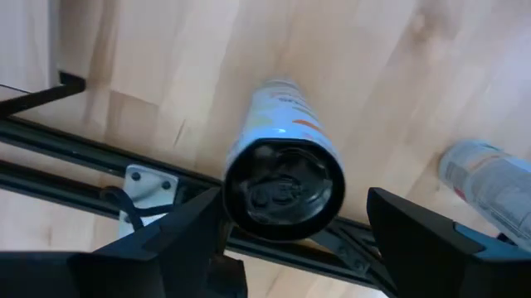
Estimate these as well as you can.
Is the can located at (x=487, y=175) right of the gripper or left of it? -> From what I can see, right.
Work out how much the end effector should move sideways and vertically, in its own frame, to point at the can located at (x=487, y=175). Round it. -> Shift 18 cm to the right and 4 cm down.
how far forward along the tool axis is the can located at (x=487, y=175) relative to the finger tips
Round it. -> 11 cm along the approach axis.
